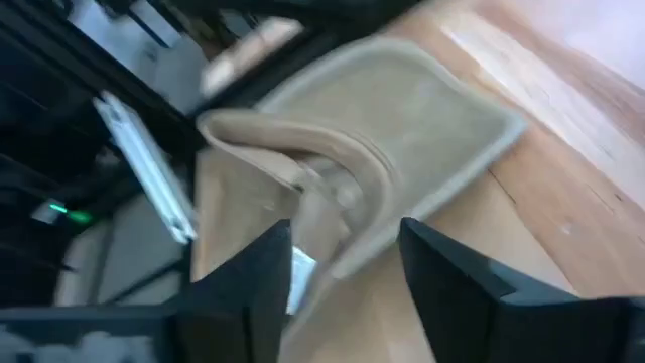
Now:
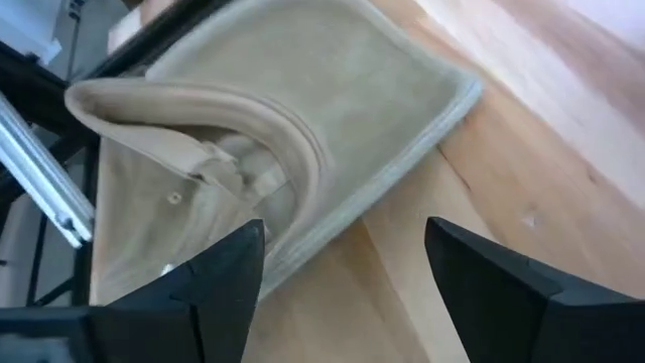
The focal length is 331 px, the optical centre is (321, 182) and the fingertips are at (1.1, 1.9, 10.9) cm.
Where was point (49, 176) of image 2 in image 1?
[168, 185]
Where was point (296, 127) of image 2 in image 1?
[372, 153]
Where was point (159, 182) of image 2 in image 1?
[258, 193]
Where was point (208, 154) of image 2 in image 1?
[303, 171]
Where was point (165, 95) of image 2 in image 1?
[273, 124]
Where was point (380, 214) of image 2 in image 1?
[443, 221]
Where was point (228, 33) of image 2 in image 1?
[322, 81]
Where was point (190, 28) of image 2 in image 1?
[288, 76]
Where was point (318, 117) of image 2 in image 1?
[391, 145]
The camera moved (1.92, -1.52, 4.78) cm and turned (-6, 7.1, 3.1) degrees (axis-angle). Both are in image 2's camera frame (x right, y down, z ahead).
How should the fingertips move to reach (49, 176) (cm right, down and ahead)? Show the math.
Match in image 1: (168, 185)
Lens distortion: small
Without the rotation = (168, 185) rotated by (6, -7.1, -3.1) degrees = (114, 159)
Disparity in x = 114 - 49 = 65 px
Pixels from centre = 114 - 321 = -207 px
Depth = (focal length * move right - pixels from centre * move ahead) / disparity = (331 * 1.92 - (-207) * 4.78) / 65 = (635.52 - (-989.46)) / 65 = 1624.98 / 65 = 25.0 cm
Right of the camera ~ -20.8 cm
Down from the camera ~ -0.4 cm
Offset = (right, down, depth) - fingertips = (-20.8, -0.4, 25.0) - (1.1, 1.9, 10.9) = (-21.9, -2.3, 14.1) cm
Would the fingertips close on that exact spot? no
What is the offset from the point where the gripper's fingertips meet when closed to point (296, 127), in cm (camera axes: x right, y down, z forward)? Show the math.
Match in image 1: (372, 153)
Lens distortion: small
Without the rotation = (372, 153) rotated by (6, -7.1, -3.1) degrees = (328, 116)
Disparity in x = 328 - 296 = 32 px
Pixels from centre = 328 - 321 = 7 px
Depth = (focal length * move right - pixels from centre * move ahead) / disparity = (331 * 1.92 - 7 * 4.78) / 32 = (635.52 - 33.46) / 32 = 602.06 / 32 = 18.8 cm
Right of the camera = (x - centre x) * depth / focal length = (296 - 321) * 18.8 / 331 = -1.4 cm
Down from the camera = (y - centre y) * depth / focal length = (127 - 182) * 18.8 / 331 = -3.1 cm
Offset = (right, down, depth) - fingertips = (-1.4, -3.1, 18.8) - (1.1, 1.9, 10.9) = (-2.5, -5.0, 7.9) cm
Would the fingertips close on that exact spot? no
